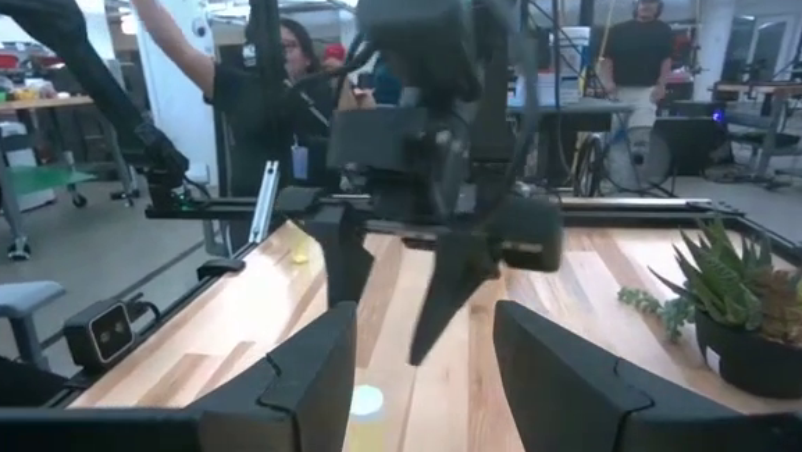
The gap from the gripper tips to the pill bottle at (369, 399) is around 19.5cm.
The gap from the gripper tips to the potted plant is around 33.3cm.
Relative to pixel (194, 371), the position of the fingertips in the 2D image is higher.
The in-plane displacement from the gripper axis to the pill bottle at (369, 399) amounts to 2.0cm left and 13.8cm down.
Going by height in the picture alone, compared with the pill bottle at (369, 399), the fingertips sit higher.
